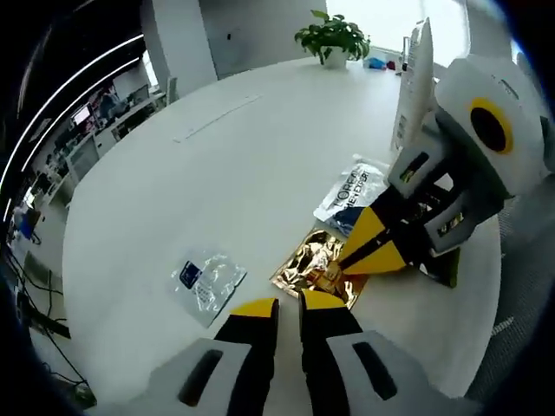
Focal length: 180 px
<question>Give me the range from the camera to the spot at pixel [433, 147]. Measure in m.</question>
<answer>~0.084 metres.</answer>
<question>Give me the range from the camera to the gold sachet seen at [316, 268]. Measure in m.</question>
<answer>~0.139 metres.</answer>
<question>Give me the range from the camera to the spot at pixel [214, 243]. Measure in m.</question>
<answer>~0.167 metres.</answer>
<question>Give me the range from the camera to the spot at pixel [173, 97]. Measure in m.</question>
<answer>~1.299 metres.</answer>
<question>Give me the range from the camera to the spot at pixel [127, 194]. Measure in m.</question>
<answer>~0.251 metres.</answer>
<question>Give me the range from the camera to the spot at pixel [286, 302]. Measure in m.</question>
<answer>~0.127 metres.</answer>
